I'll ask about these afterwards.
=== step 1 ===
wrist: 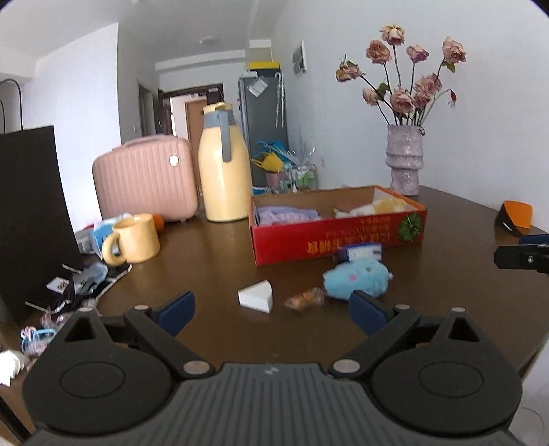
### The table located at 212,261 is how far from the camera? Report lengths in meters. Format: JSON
{"value_m": 0.46}

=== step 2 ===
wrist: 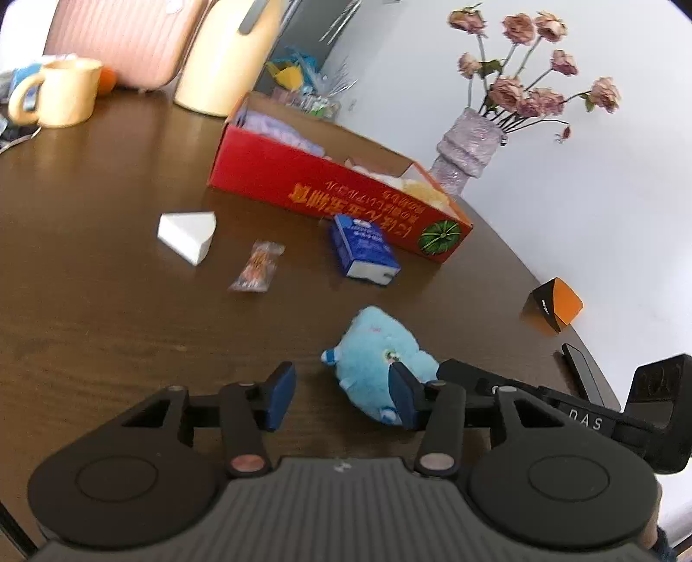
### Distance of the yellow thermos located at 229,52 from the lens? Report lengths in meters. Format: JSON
{"value_m": 0.40}

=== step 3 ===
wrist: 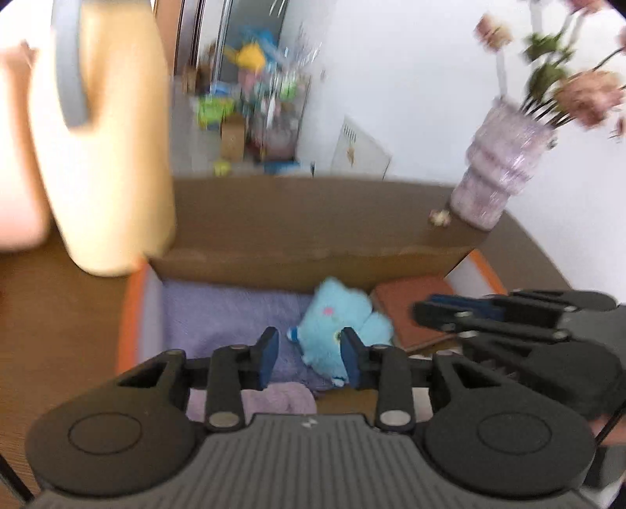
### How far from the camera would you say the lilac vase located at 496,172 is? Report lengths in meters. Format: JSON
{"value_m": 0.41}

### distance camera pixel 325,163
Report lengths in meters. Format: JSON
{"value_m": 1.56}

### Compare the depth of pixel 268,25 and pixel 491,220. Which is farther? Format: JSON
{"value": "pixel 268,25"}

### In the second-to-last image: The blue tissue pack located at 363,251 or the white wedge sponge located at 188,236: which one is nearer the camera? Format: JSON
{"value": "white wedge sponge"}

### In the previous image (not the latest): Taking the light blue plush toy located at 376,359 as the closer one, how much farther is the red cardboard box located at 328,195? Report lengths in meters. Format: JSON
{"value_m": 0.17}

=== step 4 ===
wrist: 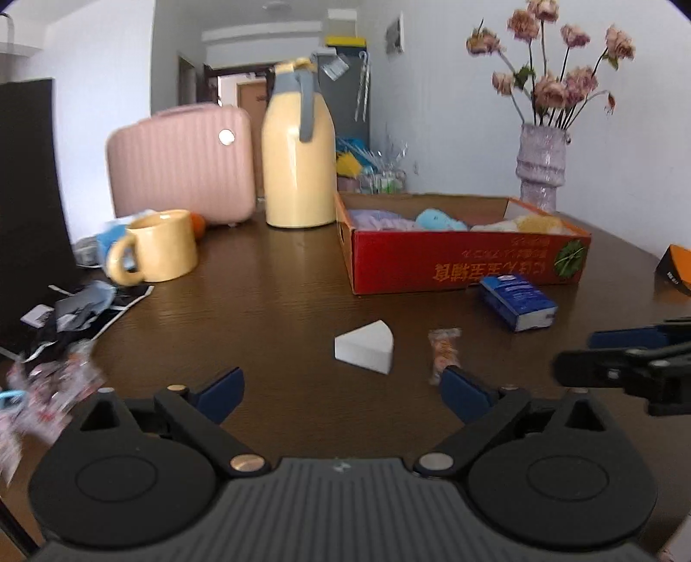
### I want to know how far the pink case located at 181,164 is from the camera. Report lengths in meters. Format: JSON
{"value_m": 0.51}

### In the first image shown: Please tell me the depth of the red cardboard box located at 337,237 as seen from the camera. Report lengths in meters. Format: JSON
{"value_m": 0.42}

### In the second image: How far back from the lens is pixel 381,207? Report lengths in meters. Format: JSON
{"value_m": 0.36}

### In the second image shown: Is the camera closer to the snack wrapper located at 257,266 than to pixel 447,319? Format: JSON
{"value": true}

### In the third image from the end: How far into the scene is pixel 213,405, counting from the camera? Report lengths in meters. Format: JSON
{"value_m": 0.09}

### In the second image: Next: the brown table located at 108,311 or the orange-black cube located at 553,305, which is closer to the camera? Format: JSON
{"value": "brown table"}

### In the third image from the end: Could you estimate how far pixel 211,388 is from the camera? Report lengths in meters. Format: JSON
{"value_m": 0.16}

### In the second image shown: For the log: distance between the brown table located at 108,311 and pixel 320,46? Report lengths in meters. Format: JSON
{"value_m": 3.22}

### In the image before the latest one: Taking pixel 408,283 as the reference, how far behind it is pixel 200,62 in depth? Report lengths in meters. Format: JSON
{"value_m": 2.76}

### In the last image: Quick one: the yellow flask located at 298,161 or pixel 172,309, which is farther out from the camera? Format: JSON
{"value": "yellow flask located at 298,161"}

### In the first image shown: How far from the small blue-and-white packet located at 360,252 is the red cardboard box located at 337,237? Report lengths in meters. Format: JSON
{"value_m": 0.08}

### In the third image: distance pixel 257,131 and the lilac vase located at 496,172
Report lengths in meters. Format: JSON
{"value_m": 1.81}

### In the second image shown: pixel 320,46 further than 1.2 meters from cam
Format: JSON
{"value": true}

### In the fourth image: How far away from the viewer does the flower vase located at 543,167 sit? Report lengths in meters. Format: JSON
{"value_m": 0.63}

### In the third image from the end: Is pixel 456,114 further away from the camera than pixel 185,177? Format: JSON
{"value": true}

